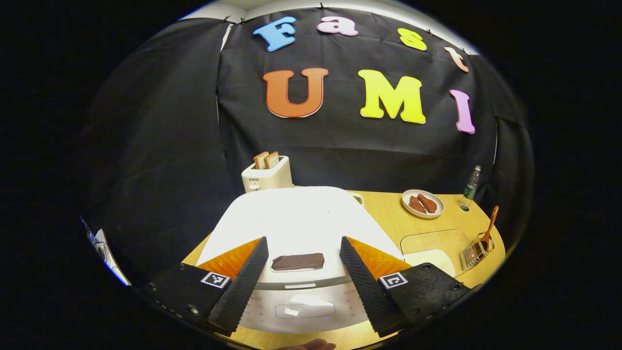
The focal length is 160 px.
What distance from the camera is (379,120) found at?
0.614m

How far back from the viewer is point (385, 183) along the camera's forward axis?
72.5 cm

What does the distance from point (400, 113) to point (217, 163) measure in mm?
935

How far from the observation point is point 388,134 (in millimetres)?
632

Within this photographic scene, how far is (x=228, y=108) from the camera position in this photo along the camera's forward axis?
0.620m

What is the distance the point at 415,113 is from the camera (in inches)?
22.05

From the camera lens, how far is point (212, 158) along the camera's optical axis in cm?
65.0

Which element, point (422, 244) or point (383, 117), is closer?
point (422, 244)

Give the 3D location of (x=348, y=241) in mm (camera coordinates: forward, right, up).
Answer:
(140, 38, -72)

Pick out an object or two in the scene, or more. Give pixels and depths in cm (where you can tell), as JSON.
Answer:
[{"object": "plate", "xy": [422, 203], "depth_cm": 50.7}, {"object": "white rice cooker", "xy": [296, 218]}, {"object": "bottle", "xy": [470, 187]}, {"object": "clear container", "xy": [429, 248]}, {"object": "toaster", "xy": [267, 177], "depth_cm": 44.6}, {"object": "dark button", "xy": [298, 261]}]

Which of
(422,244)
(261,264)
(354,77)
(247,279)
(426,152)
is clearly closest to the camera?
(247,279)

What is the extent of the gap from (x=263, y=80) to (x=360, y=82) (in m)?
0.457

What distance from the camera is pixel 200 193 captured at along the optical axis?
62.2cm

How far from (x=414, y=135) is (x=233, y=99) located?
90.8cm

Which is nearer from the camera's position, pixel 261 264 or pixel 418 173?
pixel 261 264

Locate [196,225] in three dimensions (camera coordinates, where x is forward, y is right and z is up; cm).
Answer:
(61.2, -59.9, -28.5)

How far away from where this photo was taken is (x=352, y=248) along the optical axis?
0.125 meters

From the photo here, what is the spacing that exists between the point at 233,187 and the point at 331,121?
64.3cm
